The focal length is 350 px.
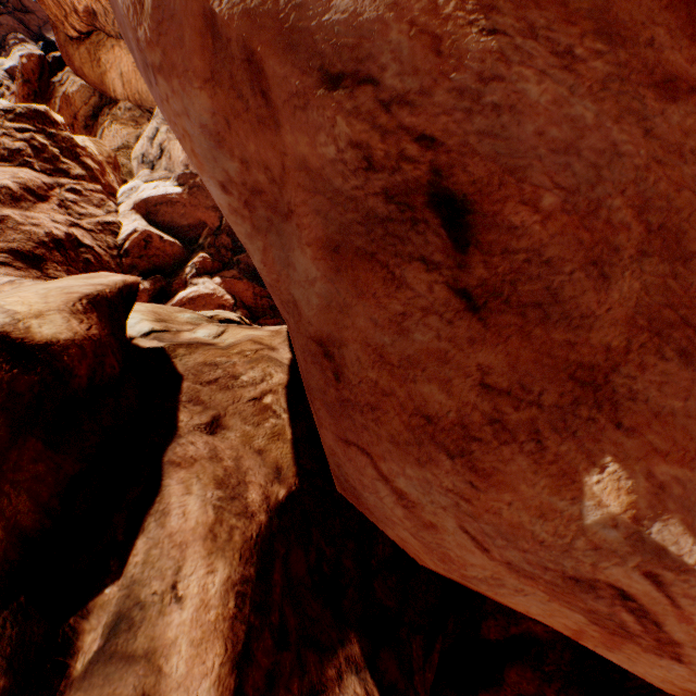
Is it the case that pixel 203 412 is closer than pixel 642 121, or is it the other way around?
pixel 642 121

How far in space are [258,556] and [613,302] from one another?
5035 mm

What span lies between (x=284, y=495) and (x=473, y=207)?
530 cm

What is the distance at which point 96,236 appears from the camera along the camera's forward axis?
64.1 feet

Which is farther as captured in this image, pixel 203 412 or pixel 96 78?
pixel 96 78

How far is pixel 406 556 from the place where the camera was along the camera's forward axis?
904 cm

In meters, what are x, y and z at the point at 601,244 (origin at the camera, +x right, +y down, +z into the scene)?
(1.83, -0.75, 2.51)

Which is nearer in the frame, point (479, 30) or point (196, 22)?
point (479, 30)

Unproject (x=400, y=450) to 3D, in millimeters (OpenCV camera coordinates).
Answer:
(558, 1087, 3682)

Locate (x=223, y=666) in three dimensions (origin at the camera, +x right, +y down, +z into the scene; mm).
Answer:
(-1417, 3621, 3961)

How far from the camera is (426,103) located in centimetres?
238

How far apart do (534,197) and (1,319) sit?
600 cm

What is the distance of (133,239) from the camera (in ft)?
65.2

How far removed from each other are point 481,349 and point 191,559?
4.44 m

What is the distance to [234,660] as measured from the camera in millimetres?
4051

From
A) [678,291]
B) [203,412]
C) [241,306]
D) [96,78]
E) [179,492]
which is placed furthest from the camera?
[96,78]

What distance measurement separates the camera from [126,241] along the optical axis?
65.3ft

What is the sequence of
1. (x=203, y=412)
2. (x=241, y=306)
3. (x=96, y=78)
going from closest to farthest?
1. (x=203, y=412)
2. (x=241, y=306)
3. (x=96, y=78)

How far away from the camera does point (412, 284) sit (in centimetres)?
323

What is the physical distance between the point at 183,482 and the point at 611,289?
572 cm

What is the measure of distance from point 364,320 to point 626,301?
2158mm

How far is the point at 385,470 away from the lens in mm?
3900

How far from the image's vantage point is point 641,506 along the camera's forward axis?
101 inches
